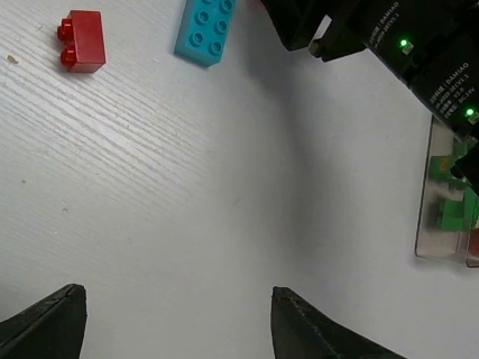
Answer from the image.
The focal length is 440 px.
- left/right shift for the small red lego @ x=80, y=31: left by 0.067 m
- forward distance from the jaw tips along the gripper's pointing direction to the small red lego @ x=80, y=31: 0.196 m
